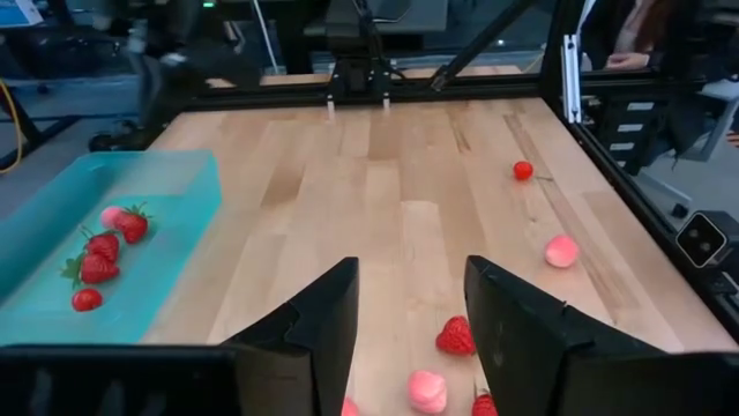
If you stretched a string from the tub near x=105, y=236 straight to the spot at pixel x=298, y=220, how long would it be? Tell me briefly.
approx 22.7cm
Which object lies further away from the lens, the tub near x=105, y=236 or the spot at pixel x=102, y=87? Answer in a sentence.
The spot at pixel x=102, y=87 sits farther back.
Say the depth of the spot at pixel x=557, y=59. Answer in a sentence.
Its depth is about 69.6cm.
